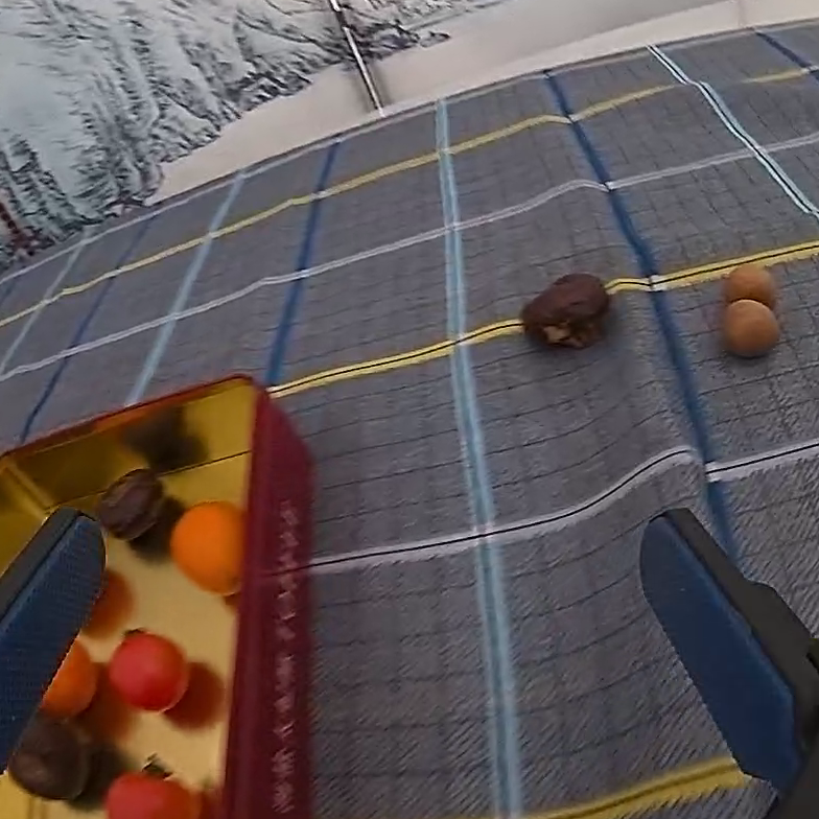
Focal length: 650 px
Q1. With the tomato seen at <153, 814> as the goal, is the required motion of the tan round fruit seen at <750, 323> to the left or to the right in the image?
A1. left

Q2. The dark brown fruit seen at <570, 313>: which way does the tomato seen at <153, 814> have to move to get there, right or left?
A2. right

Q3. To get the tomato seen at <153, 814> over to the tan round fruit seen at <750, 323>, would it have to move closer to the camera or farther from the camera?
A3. farther

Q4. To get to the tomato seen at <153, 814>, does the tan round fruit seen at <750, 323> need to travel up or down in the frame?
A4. down

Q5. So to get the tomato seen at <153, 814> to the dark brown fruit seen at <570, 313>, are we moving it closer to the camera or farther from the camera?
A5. farther

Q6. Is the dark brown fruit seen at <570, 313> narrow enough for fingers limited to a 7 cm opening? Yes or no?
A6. yes

